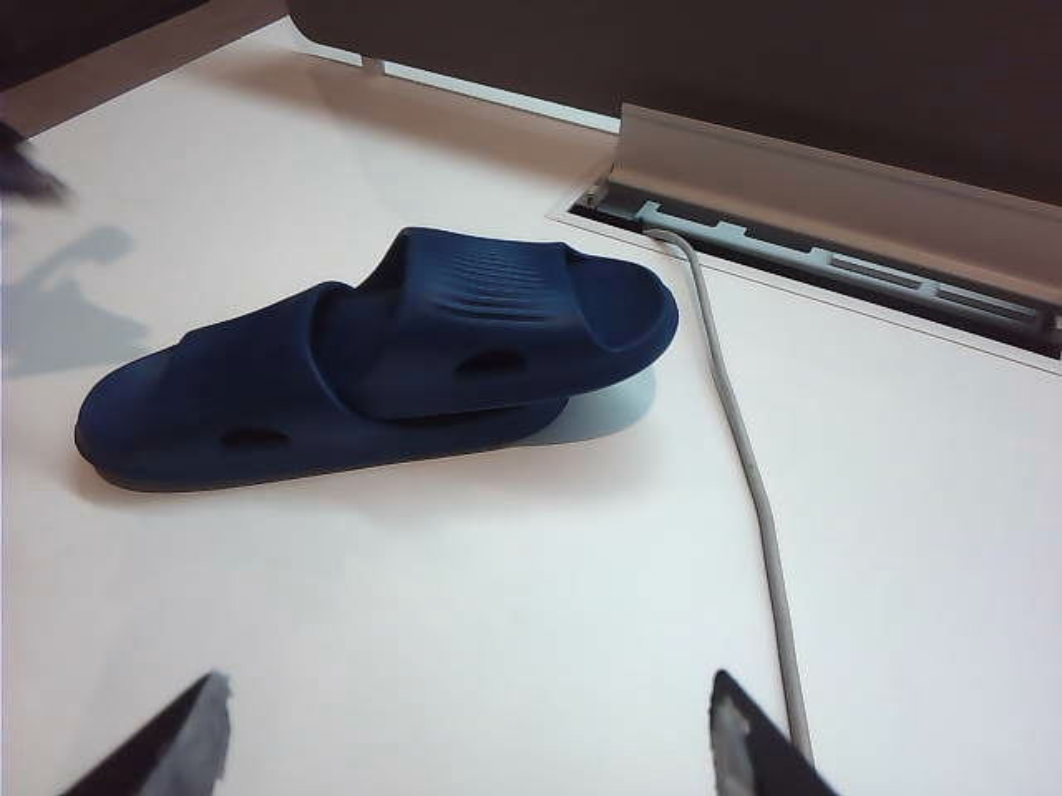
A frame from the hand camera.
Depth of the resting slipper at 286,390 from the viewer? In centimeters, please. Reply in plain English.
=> The distance from the camera to the resting slipper at 286,390 is 40cm.
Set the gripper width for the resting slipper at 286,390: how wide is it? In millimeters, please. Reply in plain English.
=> The real width of the resting slipper at 286,390 is roughly 109mm.
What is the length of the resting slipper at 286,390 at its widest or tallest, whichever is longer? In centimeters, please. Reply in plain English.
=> From one end to the other, the resting slipper at 286,390 is roughly 34cm.
